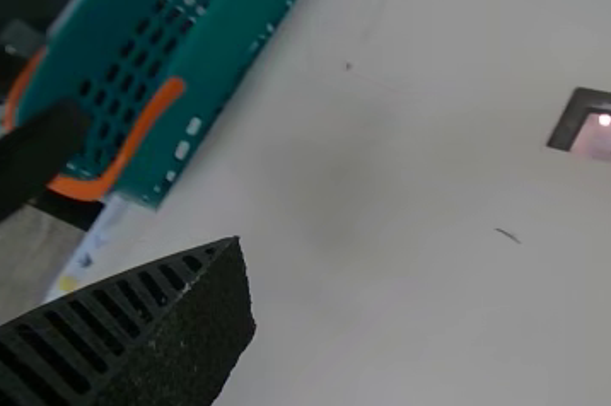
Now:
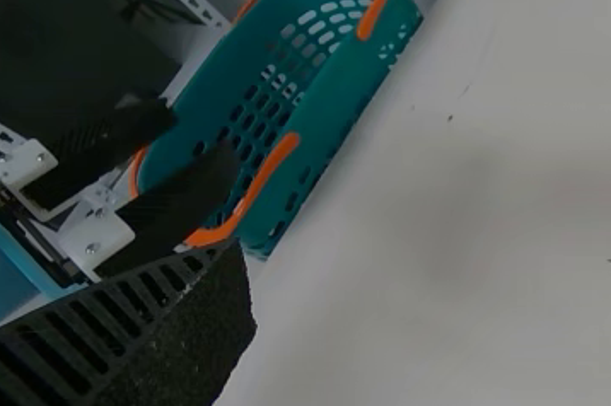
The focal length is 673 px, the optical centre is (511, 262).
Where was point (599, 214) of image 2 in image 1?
[492, 179]
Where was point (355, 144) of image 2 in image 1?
[250, 90]
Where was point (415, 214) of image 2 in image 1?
[308, 170]
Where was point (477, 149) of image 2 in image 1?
[373, 102]
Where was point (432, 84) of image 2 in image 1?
[332, 27]
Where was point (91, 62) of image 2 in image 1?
out of view
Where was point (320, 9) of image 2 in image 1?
out of view
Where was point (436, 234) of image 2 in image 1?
[327, 194]
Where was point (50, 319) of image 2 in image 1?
on the gripper
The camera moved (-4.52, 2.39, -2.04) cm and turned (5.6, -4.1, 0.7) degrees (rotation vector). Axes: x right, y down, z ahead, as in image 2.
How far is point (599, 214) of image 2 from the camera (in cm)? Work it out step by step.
In image 1: (492, 179)
Lens distortion: small
With the camera's turn undone = (492, 179) rotated by (-5.6, 4.1, -0.7) degrees = (540, 245)
Parallax in x = 540 - 599 = -59 px
Pixels from centre = 540 - 511 = 29 px
Depth = (focal length * move right - pixels from centre * move ahead) / parallax = (673 * (-4.52) - 29 * (-2.04)) / (-59) = (-3041.96 - (-59.16)) / (-59) = -2982.8 / (-59) = 50.6 cm
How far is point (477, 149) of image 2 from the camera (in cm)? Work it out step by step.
In image 1: (373, 102)
Lens distortion: small
With the camera's turn undone = (373, 102) rotated by (-5.6, 4.1, -0.7) degrees = (423, 173)
Parallax in x = 423 - 477 = -54 px
Pixels from centre = 423 - 511 = -88 px
Depth = (focal length * move right - pixels from centre * move ahead) / parallax = (673 * (-4.52) - (-88) * (-2.04)) / (-54) = (-3041.96 - 179.52) / (-54) = -3221.48 / (-54) = 59.7 cm
